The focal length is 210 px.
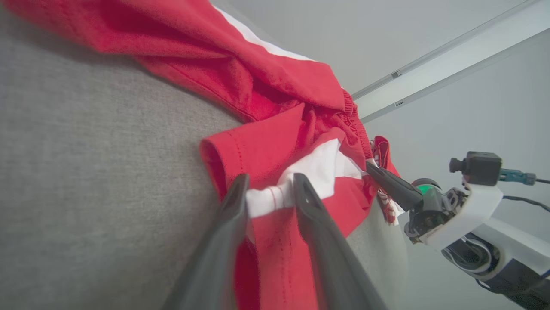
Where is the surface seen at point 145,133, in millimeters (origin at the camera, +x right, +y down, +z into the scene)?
(-64, -16, 102)

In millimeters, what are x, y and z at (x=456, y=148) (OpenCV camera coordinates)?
(723, -66, 815)

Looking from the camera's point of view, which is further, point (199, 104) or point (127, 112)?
point (199, 104)

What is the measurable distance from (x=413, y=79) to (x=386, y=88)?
108 mm

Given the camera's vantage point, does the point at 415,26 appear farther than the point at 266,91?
Yes

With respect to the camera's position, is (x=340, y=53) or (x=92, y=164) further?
(x=340, y=53)

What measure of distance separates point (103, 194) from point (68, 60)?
0.06 meters

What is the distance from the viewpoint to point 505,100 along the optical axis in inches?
28.19

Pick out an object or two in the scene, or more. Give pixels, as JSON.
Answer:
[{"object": "hem", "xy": [267, 199]}]

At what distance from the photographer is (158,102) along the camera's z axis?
0.11 meters

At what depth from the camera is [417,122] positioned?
88.8cm

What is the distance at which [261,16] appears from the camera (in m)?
0.58

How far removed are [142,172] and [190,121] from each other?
0.04 m

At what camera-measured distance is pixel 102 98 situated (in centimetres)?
9.2

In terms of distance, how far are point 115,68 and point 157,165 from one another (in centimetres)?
5.3

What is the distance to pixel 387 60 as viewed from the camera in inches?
34.44

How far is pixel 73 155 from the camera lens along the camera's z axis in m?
0.08

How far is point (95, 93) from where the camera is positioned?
0.295 ft
